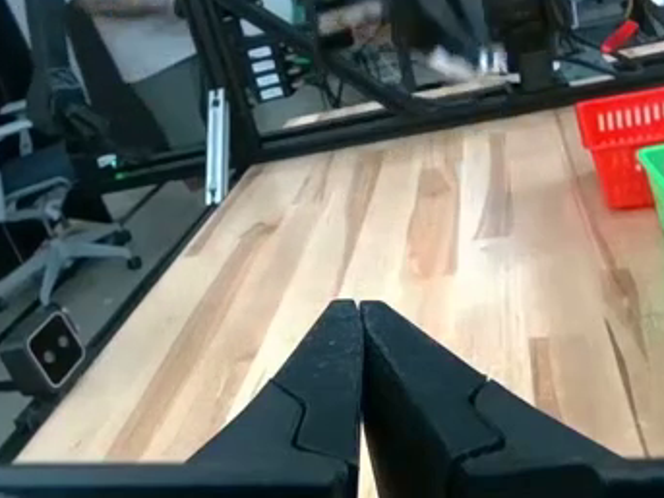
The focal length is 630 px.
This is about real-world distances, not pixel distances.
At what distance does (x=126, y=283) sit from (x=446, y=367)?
282.4cm

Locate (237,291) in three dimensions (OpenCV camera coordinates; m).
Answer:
(-0.079, 0.035, 0.524)

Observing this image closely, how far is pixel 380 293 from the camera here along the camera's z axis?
46.3 cm

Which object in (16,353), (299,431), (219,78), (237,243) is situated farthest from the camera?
(219,78)

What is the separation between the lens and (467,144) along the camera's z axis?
0.682 metres

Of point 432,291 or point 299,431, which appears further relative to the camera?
point 432,291

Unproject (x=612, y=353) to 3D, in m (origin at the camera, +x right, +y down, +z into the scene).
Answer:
(0.151, 0.056, 0.346)

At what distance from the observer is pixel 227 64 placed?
2.534 feet

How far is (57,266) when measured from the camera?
9.477 feet

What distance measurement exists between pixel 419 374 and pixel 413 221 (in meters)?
0.481

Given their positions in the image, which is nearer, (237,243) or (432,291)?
(432,291)

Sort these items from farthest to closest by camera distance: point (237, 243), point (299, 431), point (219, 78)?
point (219, 78) > point (237, 243) > point (299, 431)

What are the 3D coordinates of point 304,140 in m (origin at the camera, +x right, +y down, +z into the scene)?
(-0.036, -0.140, 0.808)

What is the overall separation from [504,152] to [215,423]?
407 millimetres

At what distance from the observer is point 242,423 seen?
0.065 meters

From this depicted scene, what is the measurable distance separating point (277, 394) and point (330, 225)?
0.521m

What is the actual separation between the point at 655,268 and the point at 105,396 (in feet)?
1.225

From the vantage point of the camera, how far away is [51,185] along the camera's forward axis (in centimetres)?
255.8

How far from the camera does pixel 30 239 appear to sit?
318.4cm

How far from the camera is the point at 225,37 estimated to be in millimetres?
766

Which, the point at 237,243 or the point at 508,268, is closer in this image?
the point at 508,268

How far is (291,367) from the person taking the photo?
7.9 cm

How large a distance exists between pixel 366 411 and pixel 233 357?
0.357m
